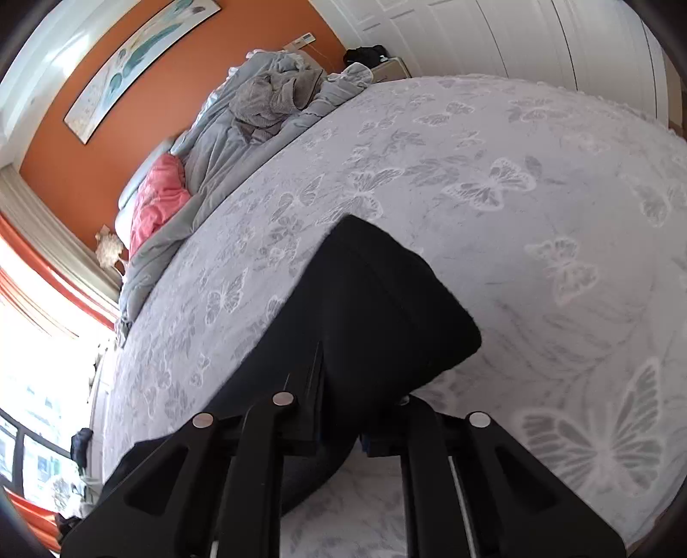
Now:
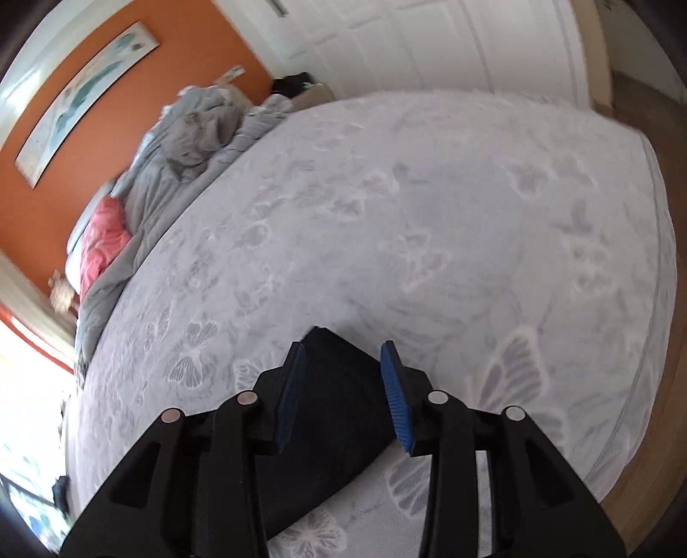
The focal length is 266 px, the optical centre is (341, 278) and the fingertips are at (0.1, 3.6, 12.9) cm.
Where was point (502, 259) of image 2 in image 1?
[639, 287]
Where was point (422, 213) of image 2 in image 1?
[567, 219]
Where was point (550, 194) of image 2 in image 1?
[669, 226]
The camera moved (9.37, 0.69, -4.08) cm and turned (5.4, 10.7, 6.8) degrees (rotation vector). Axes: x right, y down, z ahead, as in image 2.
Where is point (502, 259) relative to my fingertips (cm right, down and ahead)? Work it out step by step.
Same point in image 1: (639, 287)
Lens distortion: too large to triangulate
Estimated depth ≈ 20.1 cm
Right of the camera ≈ 14.0 cm
Down from the camera ≈ -1.7 cm
Offset = (right, down, depth) − fingertips = (14.0, -1.7, 20.1) − (0.1, 3.6, 12.9) = (13.9, -5.3, 7.2) cm
Is that point where the fingertips would close? no
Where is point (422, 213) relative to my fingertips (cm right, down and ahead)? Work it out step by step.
Same point in image 1: (567, 219)
Lens distortion: too large to triangulate
Estimated depth ≈ 27.9 cm
Right of the camera ≈ 9.0 cm
Down from the camera ≈ -7.2 cm
Offset = (right, down, depth) − fingertips = (9.0, -7.2, 27.9) − (0.1, 3.6, 12.9) = (8.9, -10.8, 15.0) cm
Is that point where the fingertips would close? no
